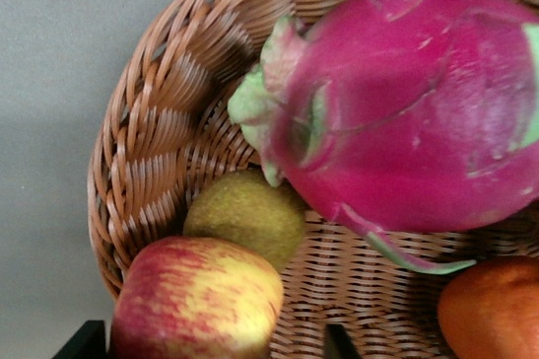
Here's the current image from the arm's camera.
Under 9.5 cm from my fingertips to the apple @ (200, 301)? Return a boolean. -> True
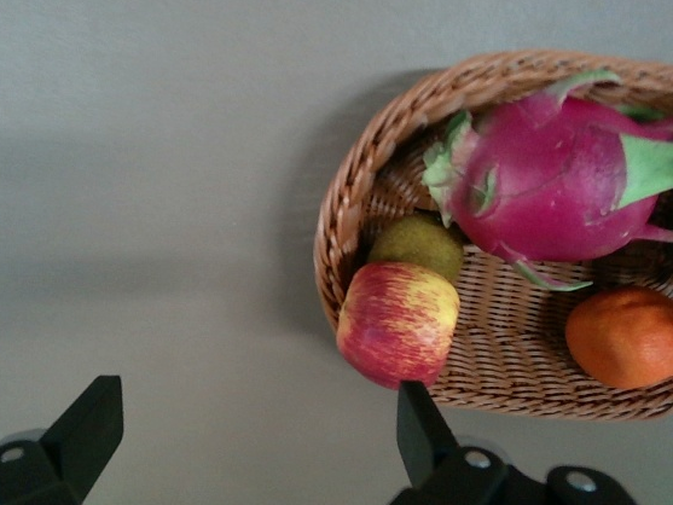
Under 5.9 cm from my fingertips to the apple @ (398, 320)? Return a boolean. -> False
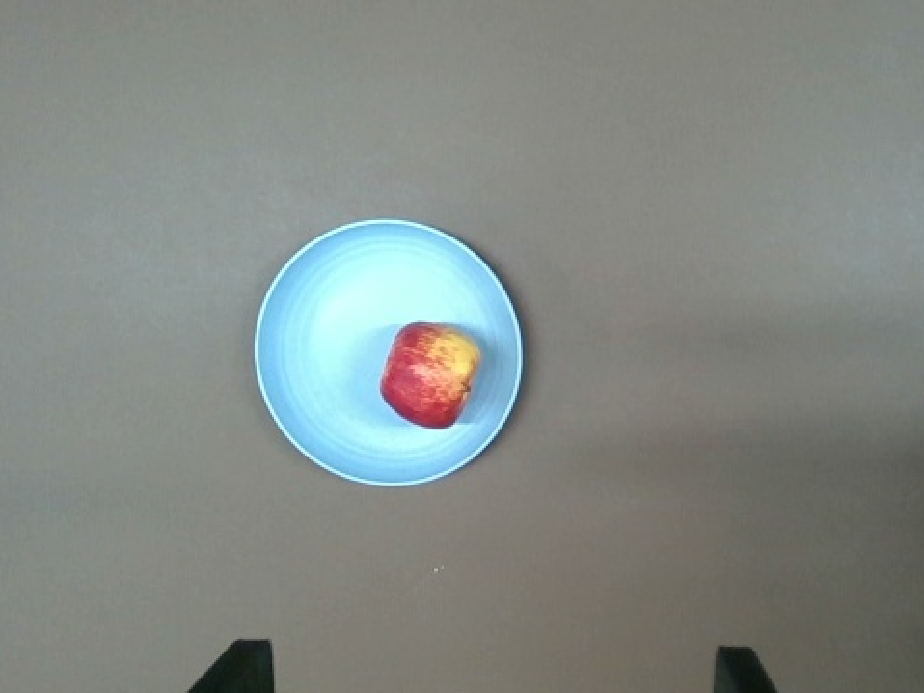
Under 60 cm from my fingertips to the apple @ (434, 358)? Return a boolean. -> True
